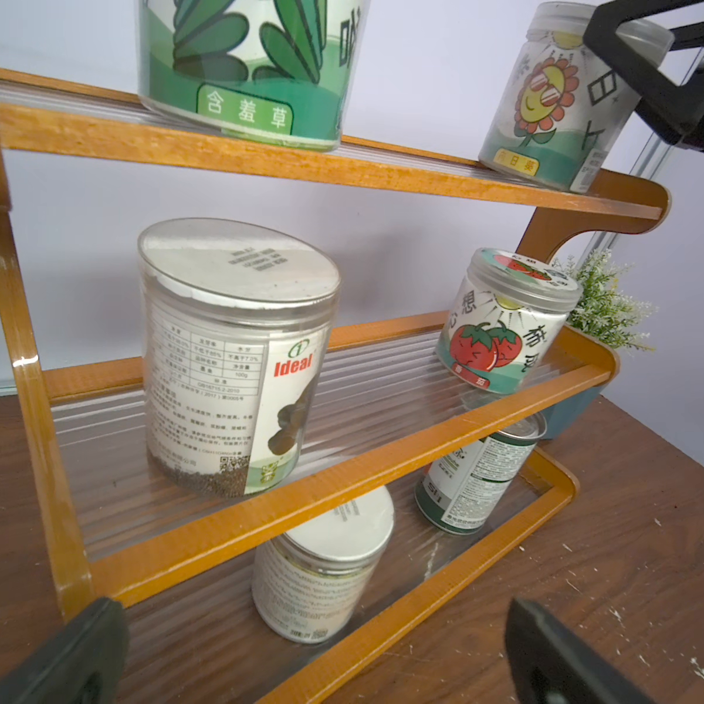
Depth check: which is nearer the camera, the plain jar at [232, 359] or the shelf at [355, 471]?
The closer one is the plain jar.
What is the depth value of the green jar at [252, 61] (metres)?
0.124 metres from the camera.
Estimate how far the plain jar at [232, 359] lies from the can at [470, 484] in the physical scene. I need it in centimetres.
My estimate is 28.7 centimetres.
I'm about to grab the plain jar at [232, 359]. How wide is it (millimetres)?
74 millimetres
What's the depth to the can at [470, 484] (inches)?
Its depth is about 14.1 inches.
